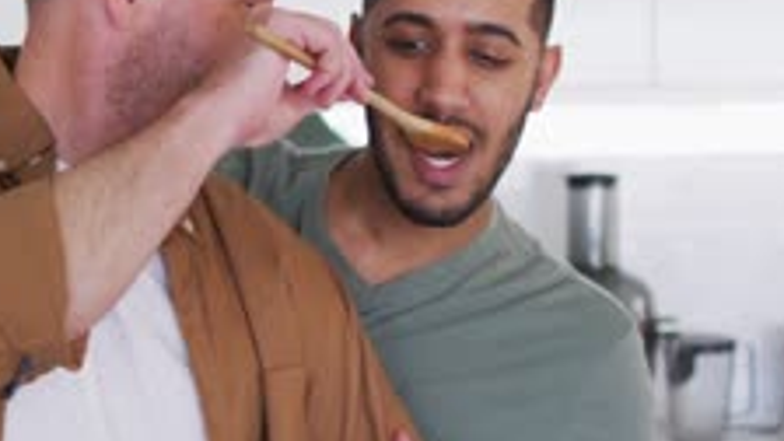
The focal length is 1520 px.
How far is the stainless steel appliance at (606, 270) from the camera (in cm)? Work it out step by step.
Endpoints: (593, 172), (649, 365)
Actual span ~ 36.2 cm
Span in pixels = sqrt((649 - 593)**2 + (365 - 172)**2) = 201 px
Depth = focal length * actual span / span in pixels = 1520 * 36.2 / 201 = 273.8 cm
